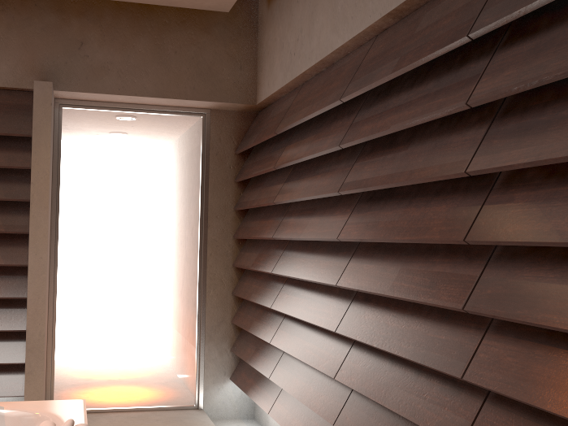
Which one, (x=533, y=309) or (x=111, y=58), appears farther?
(x=111, y=58)

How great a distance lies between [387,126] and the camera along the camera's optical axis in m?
2.54

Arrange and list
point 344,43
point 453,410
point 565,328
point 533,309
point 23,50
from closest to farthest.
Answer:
point 565,328, point 533,309, point 453,410, point 344,43, point 23,50

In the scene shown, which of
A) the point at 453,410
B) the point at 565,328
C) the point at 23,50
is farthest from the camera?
the point at 23,50

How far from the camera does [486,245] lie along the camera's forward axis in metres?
2.09

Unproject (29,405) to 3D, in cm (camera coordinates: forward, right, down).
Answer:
(263, -94, 71)

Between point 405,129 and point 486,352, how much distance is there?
98 centimetres

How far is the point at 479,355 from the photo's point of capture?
78.0 inches

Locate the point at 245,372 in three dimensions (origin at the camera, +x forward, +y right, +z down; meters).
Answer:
(4.57, -0.24, 1.02)

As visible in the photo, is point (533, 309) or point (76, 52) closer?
point (533, 309)

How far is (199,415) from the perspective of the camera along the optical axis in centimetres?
460

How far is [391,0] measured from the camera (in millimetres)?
2711

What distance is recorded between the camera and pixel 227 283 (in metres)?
4.81

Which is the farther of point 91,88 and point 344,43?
point 91,88

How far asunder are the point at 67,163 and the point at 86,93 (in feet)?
1.61

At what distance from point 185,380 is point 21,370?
42.2 inches

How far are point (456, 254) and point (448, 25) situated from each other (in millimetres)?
698

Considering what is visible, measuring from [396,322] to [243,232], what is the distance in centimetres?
221

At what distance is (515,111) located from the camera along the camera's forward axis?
1953 millimetres

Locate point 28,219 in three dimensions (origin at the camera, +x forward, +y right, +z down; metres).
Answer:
(4.19, -1.50, 0.04)

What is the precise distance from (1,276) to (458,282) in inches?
118

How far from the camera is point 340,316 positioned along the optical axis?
2.98 meters

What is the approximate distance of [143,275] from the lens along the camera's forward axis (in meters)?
4.69
